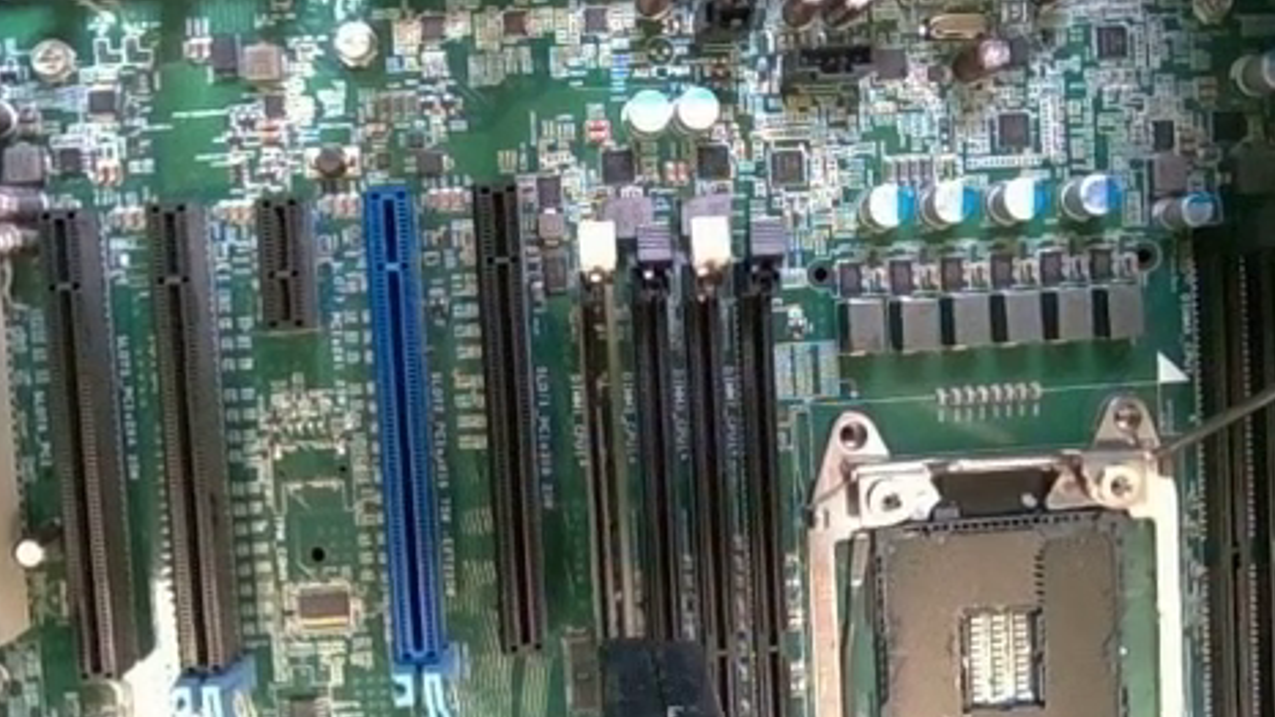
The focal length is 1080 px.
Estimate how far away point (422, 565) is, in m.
0.206
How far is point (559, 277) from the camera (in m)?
0.211
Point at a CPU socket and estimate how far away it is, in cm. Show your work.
Pixel: (1002, 636)
Edge pixels: (807, 631), (1182, 614)
Size in pixels = √((1182 − 807)² + (631 − 614)²) = 375 px
Actual size ≈ 7.8 cm
Depth = focal length × actual size ÷ size in pixels = 1080 × 7.8 ÷ 375 = 22.5 cm
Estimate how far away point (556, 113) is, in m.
0.211
